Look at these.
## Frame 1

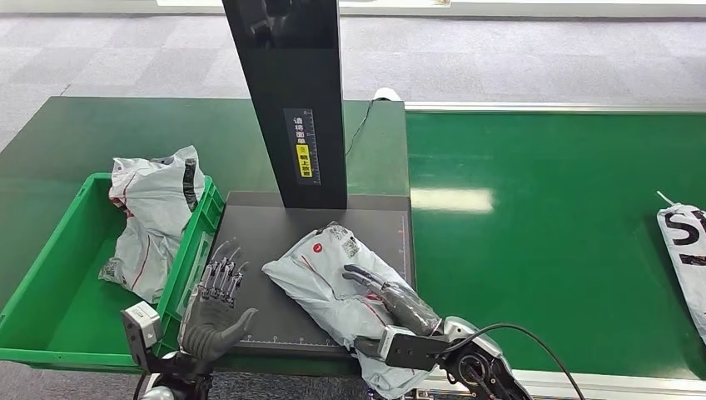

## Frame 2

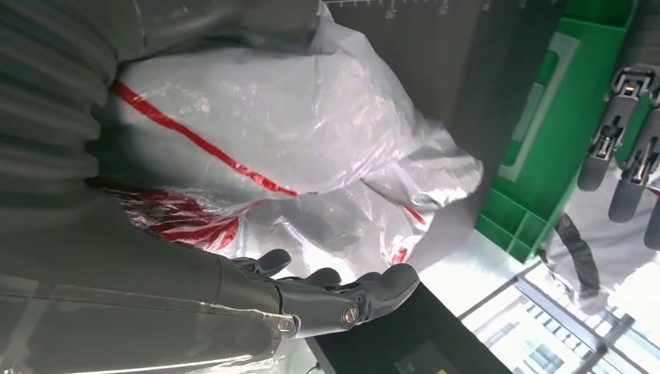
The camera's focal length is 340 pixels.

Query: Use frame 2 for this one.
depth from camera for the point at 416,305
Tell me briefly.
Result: The point at 416,305 is at a depth of 33.1cm.
